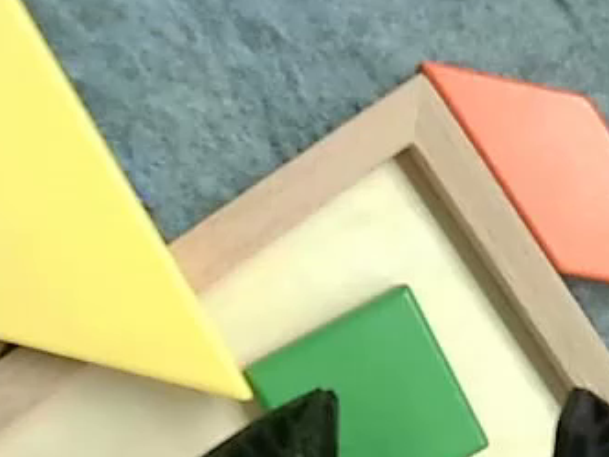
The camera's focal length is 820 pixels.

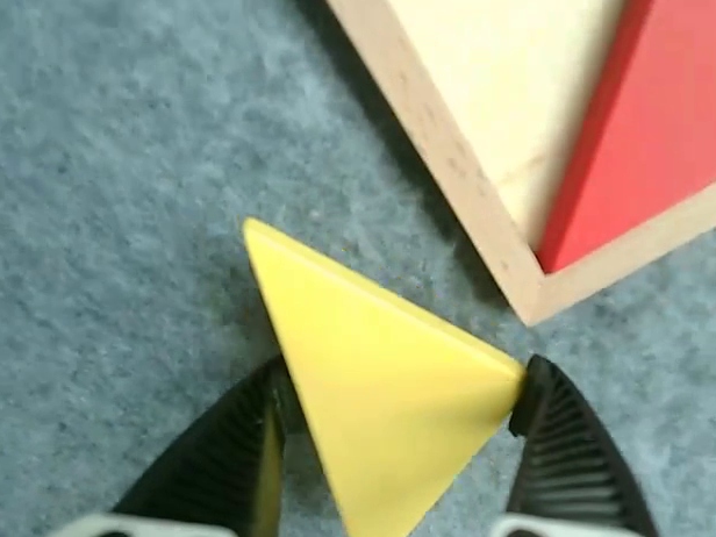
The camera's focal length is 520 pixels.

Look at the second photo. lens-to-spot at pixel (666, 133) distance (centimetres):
10.0
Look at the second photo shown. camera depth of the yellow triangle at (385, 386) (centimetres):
10.6
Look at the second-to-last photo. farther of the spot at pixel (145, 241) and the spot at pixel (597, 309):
spot at pixel (597, 309)
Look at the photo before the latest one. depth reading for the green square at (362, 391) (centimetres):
15.3
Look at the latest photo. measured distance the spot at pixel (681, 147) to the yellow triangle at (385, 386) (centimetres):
7.5
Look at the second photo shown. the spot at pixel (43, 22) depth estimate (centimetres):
10.3
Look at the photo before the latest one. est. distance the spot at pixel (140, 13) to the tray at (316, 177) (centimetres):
4.6
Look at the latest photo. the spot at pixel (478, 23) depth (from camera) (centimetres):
10.0
